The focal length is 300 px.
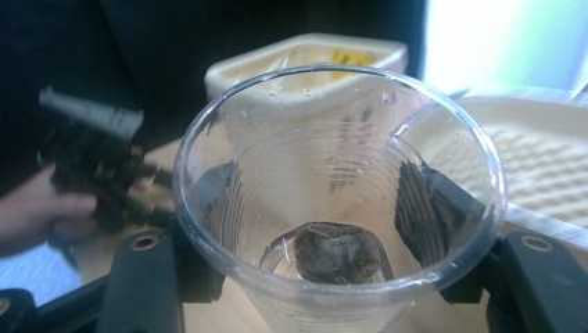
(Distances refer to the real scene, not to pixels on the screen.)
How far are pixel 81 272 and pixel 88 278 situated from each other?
0.051 feet

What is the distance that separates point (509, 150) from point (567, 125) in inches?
1.56

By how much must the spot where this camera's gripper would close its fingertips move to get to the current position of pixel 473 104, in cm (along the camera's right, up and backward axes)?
(12.9, 5.4, -11.7)

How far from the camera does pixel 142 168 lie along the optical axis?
1.158ft

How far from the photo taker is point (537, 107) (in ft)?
0.701

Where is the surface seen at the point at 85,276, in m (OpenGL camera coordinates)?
(-0.207, -0.110, -0.298)

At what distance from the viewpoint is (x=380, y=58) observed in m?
0.313

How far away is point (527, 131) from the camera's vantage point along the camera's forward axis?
0.216 meters

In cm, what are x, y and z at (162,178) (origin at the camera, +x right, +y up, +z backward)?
(-16.2, -1.5, -37.3)

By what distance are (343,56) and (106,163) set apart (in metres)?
0.282

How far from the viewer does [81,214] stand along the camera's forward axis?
0.285 metres

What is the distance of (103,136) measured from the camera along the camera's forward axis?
295 millimetres

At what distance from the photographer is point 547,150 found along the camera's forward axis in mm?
199

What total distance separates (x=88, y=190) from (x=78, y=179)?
0.044ft

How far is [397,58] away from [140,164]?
0.993ft

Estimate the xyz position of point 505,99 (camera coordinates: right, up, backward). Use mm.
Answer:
(158, 50, -223)

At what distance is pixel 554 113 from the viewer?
0.681ft

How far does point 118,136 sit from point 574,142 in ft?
1.244

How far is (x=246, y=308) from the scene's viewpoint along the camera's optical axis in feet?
0.804
